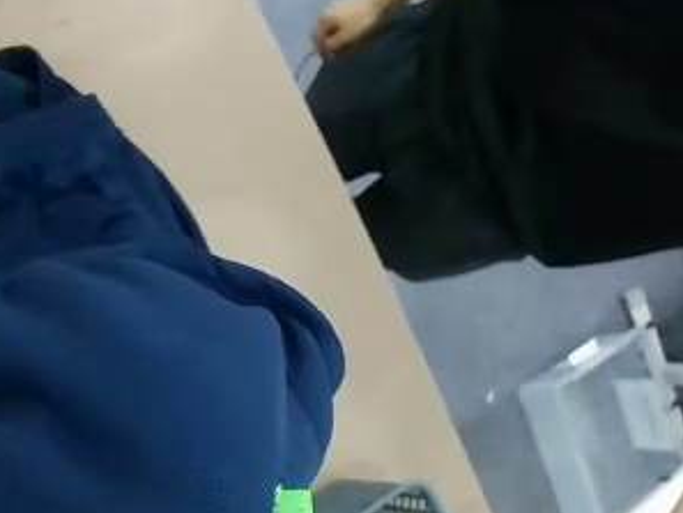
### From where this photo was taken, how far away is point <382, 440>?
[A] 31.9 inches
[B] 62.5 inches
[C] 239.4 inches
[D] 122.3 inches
A

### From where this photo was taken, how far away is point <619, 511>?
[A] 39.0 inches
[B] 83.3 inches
B

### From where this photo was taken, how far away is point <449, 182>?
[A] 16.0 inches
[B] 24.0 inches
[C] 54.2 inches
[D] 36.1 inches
D

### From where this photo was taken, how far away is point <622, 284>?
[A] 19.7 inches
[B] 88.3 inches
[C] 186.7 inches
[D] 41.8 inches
B

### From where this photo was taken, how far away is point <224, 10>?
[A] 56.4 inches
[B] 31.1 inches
B

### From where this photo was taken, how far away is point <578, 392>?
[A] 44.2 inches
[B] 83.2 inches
B

